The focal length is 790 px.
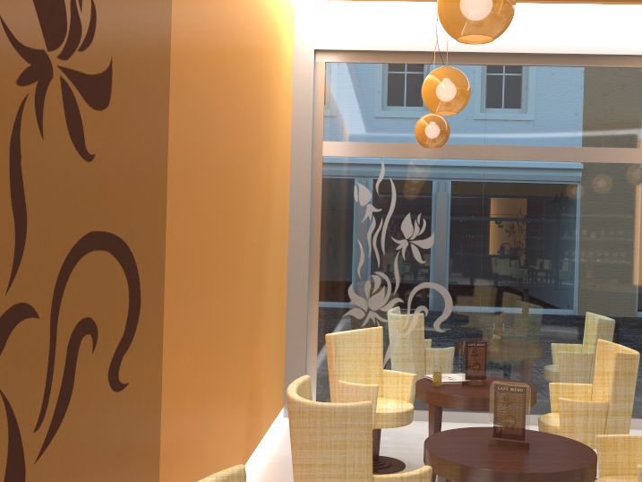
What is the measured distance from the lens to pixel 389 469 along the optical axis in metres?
5.90

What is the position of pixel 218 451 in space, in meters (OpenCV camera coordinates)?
(-0.61, 1.25, 4.75)

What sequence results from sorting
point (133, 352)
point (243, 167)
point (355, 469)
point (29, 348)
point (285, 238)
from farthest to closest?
point (285, 238), point (243, 167), point (355, 469), point (133, 352), point (29, 348)

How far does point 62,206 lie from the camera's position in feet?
8.09

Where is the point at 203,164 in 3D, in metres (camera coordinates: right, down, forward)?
(-0.61, -0.40, 4.21)

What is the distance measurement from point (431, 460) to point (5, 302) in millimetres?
2440

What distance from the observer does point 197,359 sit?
419 centimetres

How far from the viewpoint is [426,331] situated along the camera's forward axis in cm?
752

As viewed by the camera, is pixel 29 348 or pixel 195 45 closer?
pixel 29 348

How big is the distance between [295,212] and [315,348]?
4.29ft

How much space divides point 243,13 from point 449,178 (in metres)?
3.03

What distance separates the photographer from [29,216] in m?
2.25

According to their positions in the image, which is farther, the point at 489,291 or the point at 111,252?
the point at 489,291

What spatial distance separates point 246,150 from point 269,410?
7.93ft

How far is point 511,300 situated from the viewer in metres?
7.45

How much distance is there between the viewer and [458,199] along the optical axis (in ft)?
24.6

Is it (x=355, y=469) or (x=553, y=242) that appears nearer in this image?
(x=355, y=469)

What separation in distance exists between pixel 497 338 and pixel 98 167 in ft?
17.8

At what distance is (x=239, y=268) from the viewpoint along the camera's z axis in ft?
17.2

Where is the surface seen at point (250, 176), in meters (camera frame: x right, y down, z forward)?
(-0.49, -0.45, 5.54)

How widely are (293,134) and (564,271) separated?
2871mm

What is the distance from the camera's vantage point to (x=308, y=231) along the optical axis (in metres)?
7.54

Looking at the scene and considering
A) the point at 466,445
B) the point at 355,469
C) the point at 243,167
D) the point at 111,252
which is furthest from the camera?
the point at 243,167
